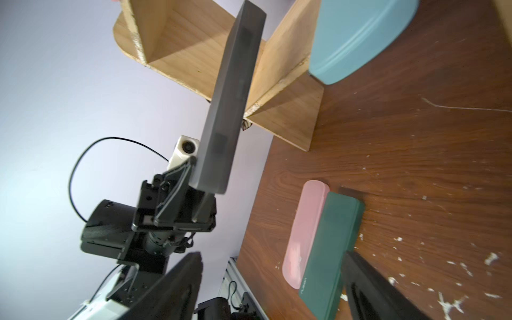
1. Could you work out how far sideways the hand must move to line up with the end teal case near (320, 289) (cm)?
Something like 9.1 centimeters right.
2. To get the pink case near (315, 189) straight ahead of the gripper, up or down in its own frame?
The gripper should go down.
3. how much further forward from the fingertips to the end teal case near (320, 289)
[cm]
Estimated 12.5 centimeters.
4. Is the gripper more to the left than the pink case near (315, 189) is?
Yes.
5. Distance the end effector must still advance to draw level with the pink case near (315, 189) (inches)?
Approx. 11.3 inches.
